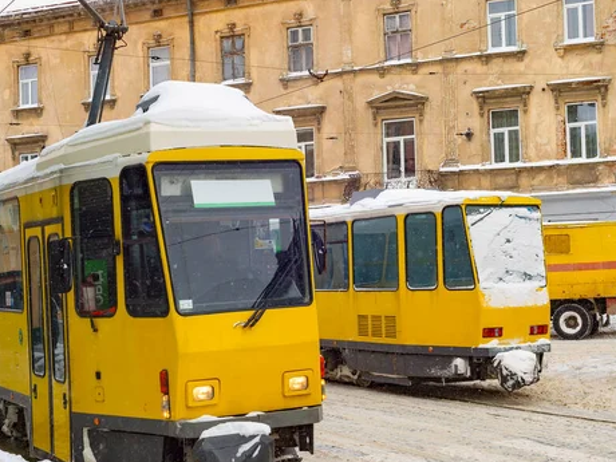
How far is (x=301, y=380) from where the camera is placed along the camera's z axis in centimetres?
856

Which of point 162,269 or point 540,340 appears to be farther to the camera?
point 540,340

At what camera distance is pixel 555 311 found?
2644 cm

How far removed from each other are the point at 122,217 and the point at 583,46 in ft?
83.4

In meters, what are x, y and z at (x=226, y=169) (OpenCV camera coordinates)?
(-0.60, -0.46, 8.45)

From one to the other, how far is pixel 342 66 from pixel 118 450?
88.0 ft

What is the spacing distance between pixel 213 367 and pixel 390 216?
323 inches

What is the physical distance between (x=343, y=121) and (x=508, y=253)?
64.8 feet

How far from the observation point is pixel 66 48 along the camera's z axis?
3920 cm

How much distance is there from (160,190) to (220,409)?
1.63m

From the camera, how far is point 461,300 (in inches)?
587

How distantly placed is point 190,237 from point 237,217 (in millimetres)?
386

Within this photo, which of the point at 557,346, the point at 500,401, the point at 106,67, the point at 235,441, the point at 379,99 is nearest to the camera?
the point at 235,441

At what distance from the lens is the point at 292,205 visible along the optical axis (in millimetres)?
8641

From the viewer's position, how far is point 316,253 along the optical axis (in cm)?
925

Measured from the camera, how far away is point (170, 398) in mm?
8086

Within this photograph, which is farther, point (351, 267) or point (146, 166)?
point (351, 267)

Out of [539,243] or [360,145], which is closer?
[539,243]

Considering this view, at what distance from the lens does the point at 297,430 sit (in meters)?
8.63

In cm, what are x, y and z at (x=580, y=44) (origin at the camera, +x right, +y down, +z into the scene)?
(759, -518, 3165)

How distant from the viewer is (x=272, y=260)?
8.51 metres

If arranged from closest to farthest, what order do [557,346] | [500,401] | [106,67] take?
[500,401]
[106,67]
[557,346]

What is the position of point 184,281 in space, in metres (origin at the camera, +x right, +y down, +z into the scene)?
(-0.89, 0.37, 8.20)
